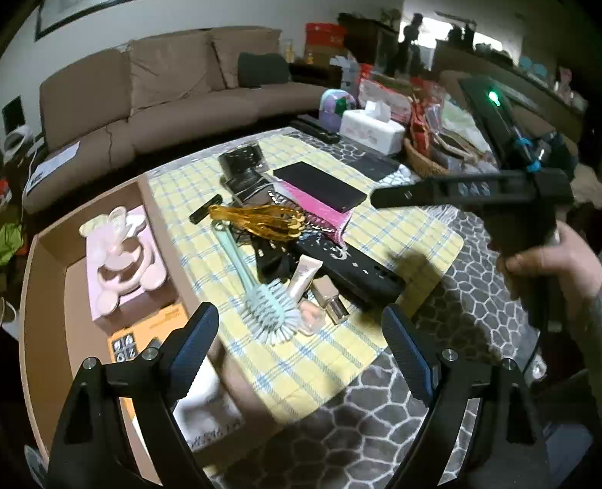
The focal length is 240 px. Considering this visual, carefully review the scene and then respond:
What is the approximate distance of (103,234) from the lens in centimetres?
26.2

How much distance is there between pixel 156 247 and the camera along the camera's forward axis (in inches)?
10.03

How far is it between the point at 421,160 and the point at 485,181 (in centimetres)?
42.1

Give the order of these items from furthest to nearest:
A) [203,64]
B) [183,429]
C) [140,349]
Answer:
1. [203,64]
2. [140,349]
3. [183,429]

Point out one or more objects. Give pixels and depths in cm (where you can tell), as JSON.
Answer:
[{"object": "amber hair clip", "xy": [263, 222], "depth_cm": 31.0}, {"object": "table", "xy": [473, 314], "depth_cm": 27.1}, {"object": "mint brush", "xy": [259, 291], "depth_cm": 24.9}, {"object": "cardboard box", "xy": [50, 287]}, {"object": "orange packet", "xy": [156, 333], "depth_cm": 18.6}, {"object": "yellow checked cloth", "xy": [339, 352], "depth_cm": 23.5}]

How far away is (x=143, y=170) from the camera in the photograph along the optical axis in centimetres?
81.4

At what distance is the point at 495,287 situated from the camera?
1.001 ft

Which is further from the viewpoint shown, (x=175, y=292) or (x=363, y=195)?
(x=363, y=195)

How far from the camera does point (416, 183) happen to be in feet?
0.484

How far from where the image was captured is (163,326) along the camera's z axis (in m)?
0.192

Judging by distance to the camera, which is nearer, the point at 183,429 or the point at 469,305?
the point at 183,429

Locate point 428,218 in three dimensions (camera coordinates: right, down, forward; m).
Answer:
(0.252, -0.051, 0.415)

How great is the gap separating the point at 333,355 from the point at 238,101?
1.184m

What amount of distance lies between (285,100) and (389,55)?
202.6 cm

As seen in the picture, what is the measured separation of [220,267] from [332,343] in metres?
0.172

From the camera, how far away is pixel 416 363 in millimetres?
74

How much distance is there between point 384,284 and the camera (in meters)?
0.277

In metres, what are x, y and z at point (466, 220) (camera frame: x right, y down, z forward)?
(0.365, -0.052, 0.427)
